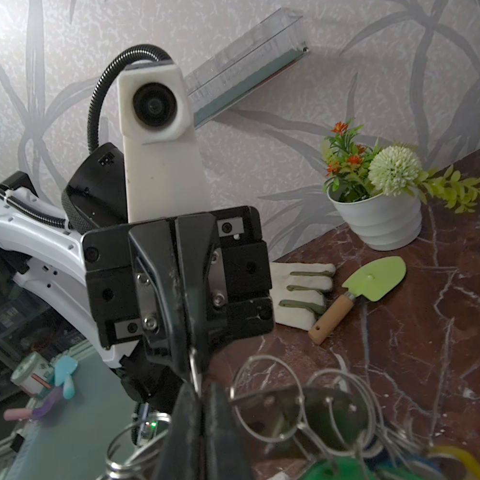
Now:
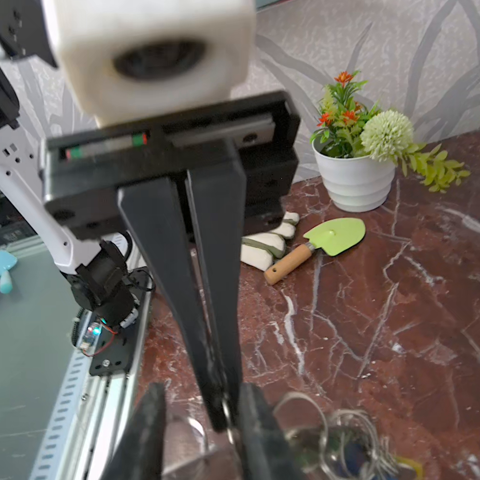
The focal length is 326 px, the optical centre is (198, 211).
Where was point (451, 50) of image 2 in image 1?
[445, 73]
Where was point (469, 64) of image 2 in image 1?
[469, 79]
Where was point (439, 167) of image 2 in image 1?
[458, 187]
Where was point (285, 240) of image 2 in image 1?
[325, 293]
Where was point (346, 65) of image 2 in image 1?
[344, 113]
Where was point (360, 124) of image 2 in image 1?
[365, 166]
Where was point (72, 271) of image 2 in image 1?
[117, 365]
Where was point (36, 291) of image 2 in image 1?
[95, 392]
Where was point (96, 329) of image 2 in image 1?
[153, 423]
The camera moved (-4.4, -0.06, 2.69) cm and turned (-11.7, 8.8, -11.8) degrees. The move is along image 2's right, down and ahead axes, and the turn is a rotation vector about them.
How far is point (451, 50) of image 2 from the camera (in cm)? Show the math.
Same point in image 1: (445, 73)
Lens distortion: small, but non-square pixels can throw off triangulation
Depth by eye ≈ 61.4 cm
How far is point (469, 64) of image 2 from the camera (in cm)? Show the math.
Same point in image 1: (469, 79)
Lens distortion: small, but non-square pixels can throw off triangulation
Depth by eye ≈ 62.5 cm
